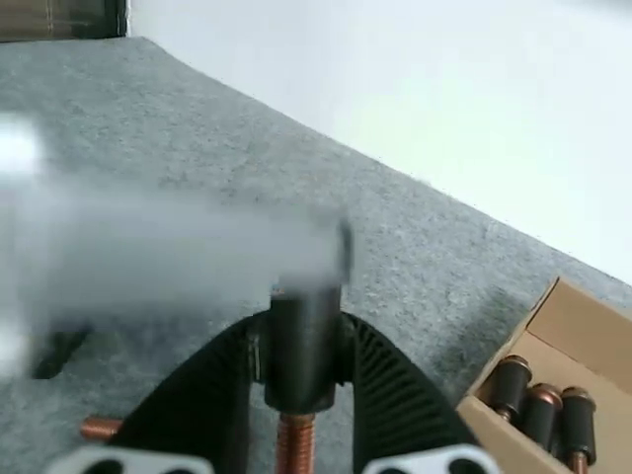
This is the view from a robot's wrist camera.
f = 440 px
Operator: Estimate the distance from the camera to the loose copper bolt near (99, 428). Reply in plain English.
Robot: The camera is 7.8 inches from the loose copper bolt near (99, 428).
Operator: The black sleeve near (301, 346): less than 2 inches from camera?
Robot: No.
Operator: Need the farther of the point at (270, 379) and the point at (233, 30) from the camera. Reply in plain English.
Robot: The point at (233, 30) is the more distant one.
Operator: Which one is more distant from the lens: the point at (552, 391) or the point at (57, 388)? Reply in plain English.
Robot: The point at (552, 391), I'd say.
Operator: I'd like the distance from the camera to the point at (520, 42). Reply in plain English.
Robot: 15.5 inches or so.
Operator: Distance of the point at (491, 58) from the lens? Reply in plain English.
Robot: About 16.2 inches from the camera.
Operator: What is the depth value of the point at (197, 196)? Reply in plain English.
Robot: Approximately 14.7 inches.
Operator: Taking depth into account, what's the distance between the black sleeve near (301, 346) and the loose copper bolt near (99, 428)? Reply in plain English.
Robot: Estimated: 5.5 inches.
